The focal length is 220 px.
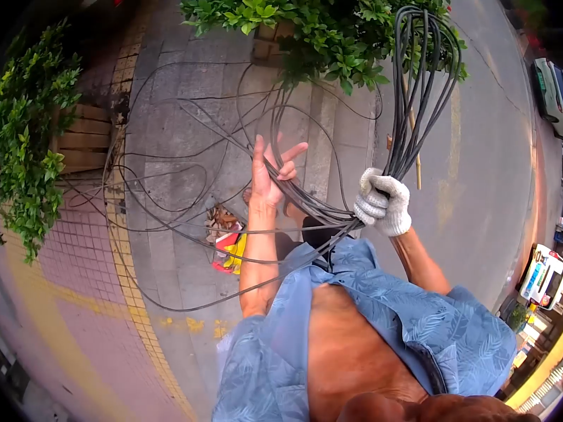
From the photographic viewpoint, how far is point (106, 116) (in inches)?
41.70

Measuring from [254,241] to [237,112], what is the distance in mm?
1020

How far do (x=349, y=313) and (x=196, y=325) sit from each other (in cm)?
183.3

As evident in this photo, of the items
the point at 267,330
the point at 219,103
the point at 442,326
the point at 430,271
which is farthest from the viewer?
the point at 219,103

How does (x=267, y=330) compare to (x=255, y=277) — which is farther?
(x=255, y=277)

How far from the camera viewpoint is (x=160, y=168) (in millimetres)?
1262

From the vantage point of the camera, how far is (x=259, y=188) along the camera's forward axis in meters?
0.468

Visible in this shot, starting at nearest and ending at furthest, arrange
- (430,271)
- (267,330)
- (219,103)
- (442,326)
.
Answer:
1. (442,326)
2. (267,330)
3. (430,271)
4. (219,103)

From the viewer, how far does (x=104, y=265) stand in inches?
54.57

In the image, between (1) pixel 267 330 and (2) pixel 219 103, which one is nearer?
(1) pixel 267 330

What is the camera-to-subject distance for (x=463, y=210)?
1.824 meters

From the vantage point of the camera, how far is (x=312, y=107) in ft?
4.427

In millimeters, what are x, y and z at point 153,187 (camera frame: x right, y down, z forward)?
(-877, -160, 1292)

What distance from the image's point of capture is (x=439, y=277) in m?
0.357

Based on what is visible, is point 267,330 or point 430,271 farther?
point 430,271

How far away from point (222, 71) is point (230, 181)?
2.497 feet

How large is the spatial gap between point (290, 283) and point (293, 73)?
0.633 meters

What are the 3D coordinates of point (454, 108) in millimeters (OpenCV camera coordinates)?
(1842, -1101, 1558)

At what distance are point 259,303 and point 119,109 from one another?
5.310 ft

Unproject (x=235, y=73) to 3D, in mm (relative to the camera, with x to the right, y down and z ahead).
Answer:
(-308, -913, 1203)

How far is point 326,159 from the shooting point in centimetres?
148.7

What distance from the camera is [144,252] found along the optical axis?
4.687 feet

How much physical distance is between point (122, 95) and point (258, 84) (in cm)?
102.6
